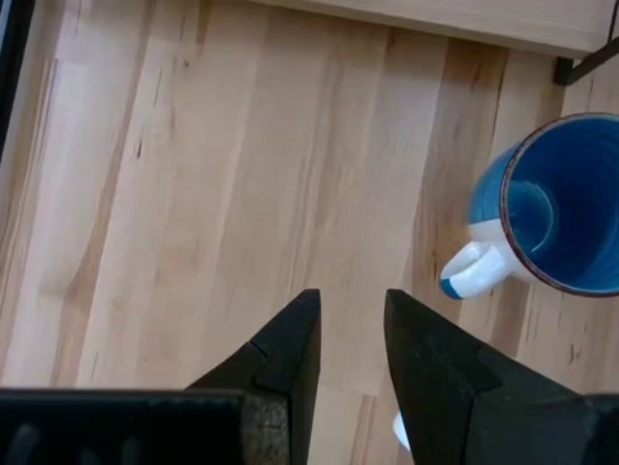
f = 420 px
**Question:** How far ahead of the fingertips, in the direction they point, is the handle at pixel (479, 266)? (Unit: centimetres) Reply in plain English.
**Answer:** 10.1 centimetres or so.

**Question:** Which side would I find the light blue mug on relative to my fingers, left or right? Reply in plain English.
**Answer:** Hmm, right.

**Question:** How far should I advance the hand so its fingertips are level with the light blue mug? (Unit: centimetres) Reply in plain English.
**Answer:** That'd be 15.1 centimetres.

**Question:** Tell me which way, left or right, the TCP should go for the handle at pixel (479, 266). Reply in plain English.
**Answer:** Going by the photo, right.

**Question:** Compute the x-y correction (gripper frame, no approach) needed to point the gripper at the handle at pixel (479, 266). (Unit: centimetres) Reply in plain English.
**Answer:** Move the gripper 7.2 centimetres to the right and 3.3 centimetres down.

